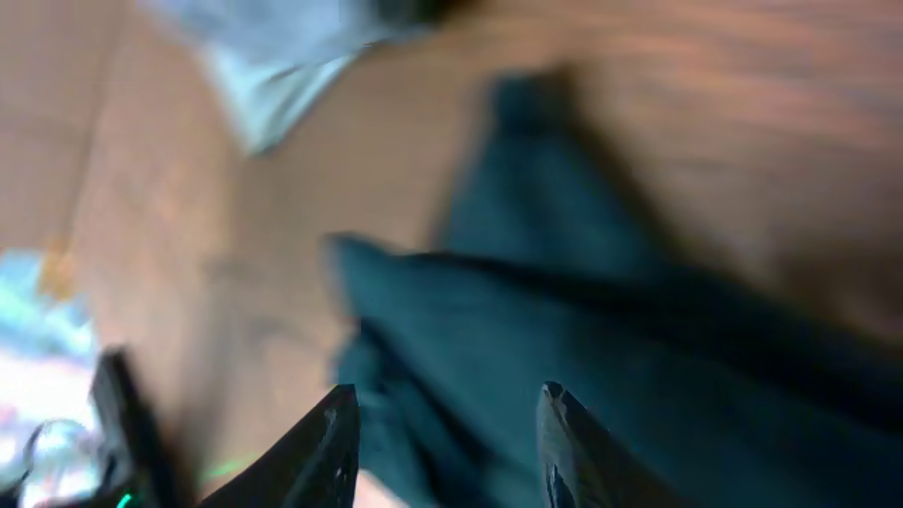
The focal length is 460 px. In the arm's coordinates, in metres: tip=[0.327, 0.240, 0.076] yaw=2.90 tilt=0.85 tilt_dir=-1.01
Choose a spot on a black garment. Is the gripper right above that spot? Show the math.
Black garment: pixel (738, 394)
Where the gripper would land: (606, 374)
Error right in the image ≈ 0.044 m
Error up in the image ≈ 0.001 m
Image right, in the arm's axes = (cos(yaw), sin(yaw)) = (cos(2.90), sin(2.90)) = (-0.971, 0.239)
Image up, in the arm's axes = (-sin(yaw), cos(yaw)) = (-0.239, -0.971)
Move = error right × image right + error up × image up = 0.044 × (-0.971, 0.239) + 0.001 × (-0.239, -0.971) = (-0.043, 0.010) m
Goal = tip + move = (0.327, 0.240) + (-0.043, 0.010) = (0.284, 0.250) m
Distance to move = √((-0.043)² + 0.010²) = 0.044 m
Lined up (within 0.02 m)? 0.044 ≥ 0.02, so no
